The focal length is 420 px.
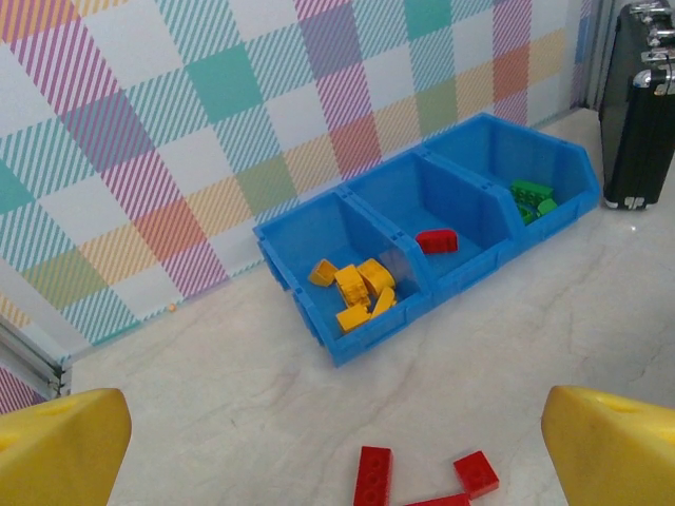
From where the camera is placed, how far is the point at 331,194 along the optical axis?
65.4 cm

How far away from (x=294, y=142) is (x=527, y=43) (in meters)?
0.498

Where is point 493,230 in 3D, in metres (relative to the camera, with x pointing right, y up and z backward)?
(0.232, 0.035, -0.593)

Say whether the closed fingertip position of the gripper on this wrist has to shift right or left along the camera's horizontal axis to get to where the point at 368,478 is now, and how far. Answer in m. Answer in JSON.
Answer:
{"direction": "right", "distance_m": 0.037}

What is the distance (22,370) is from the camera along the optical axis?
0.650 m

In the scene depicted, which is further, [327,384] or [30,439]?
[327,384]

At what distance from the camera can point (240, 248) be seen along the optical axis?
29.49 inches

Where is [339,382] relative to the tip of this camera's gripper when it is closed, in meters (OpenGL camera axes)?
(0.009, -0.129, -0.440)

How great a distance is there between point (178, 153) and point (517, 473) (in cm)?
59.3

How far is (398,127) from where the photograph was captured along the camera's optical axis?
75.7 centimetres

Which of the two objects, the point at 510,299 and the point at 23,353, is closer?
the point at 510,299

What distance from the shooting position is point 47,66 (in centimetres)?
49.9

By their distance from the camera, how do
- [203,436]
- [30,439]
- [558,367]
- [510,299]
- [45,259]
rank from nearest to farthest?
[30,439] → [558,367] → [203,436] → [510,299] → [45,259]

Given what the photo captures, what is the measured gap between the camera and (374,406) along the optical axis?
1.627 feet

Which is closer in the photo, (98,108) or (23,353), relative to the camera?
(98,108)

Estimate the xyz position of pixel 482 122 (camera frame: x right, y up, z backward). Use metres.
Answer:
(0.264, 0.231, -0.722)

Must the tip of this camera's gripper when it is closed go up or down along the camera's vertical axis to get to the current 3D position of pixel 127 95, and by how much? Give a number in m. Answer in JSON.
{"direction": "up", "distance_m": 0.248}

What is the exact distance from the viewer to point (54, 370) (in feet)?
2.294

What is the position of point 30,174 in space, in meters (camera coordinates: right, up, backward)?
(-0.404, 0.107, -0.549)

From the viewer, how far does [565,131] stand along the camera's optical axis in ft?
2.722

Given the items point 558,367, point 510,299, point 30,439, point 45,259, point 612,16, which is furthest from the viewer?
point 612,16

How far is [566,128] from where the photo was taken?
835mm

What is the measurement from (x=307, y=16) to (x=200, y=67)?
17.1cm

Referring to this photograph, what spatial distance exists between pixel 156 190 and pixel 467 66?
58.5 cm

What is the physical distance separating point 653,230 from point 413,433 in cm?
45.7

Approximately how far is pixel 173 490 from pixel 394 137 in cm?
64.5

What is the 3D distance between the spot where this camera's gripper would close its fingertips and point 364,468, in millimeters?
384
